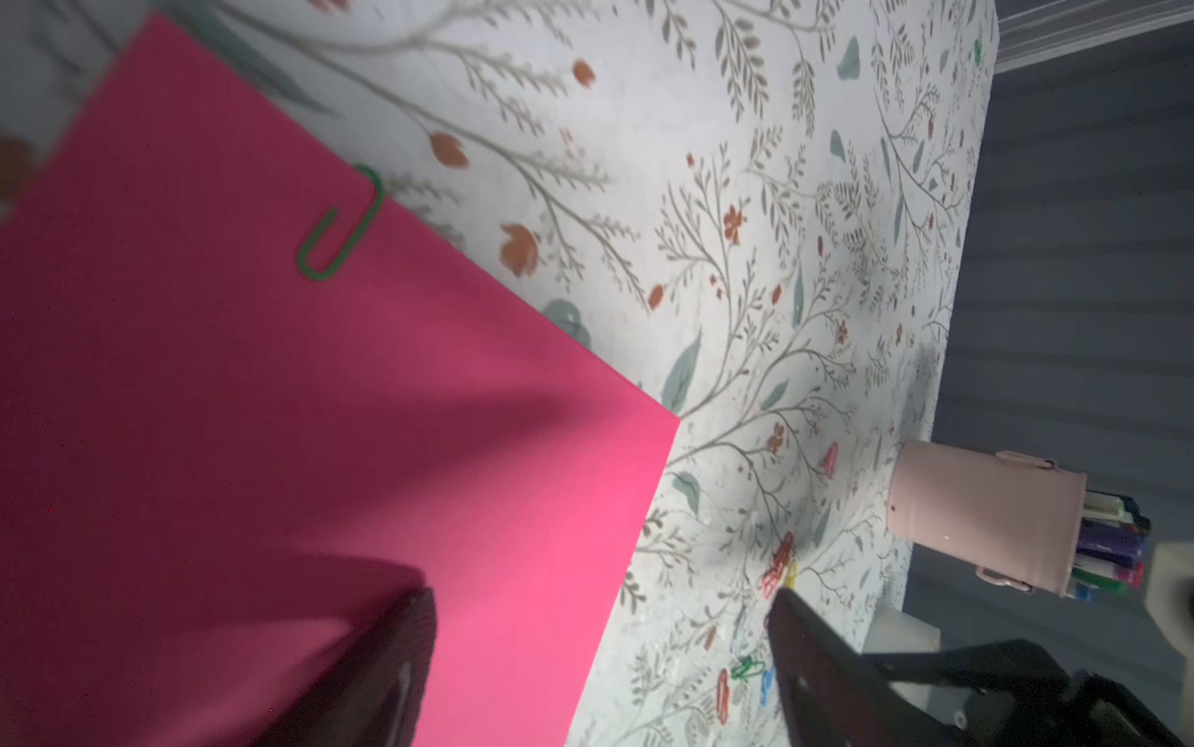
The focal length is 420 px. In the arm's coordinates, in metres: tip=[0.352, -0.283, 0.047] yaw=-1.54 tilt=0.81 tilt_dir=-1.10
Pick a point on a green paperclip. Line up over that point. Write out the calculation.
Green paperclip: at (338, 226)
Spot straight below the gripper: (528, 557)
Gap right in the image ≈ -0.039 m
Gap up in the image ≈ 0.078 m
Image right, in the arm's axes = (cos(yaw), sin(yaw)) = (cos(-1.54), sin(-1.54)) = (0.031, -1.000)
Image up, in the arm's axes = (-sin(yaw), cos(yaw)) = (1.000, 0.031)
Move = gap right × image right + gap up × image up = -0.039 × (0.031, -1.000) + 0.078 × (1.000, 0.031) = (0.077, 0.041) m
Target = tip + move = (0.352, -0.283) + (0.077, 0.041) = (0.429, -0.242) m
Length of the move = √(0.077² + 0.041²) = 0.087 m
Lined up to begin with (within 0.02 m)? 0.087 ≥ 0.02, so no
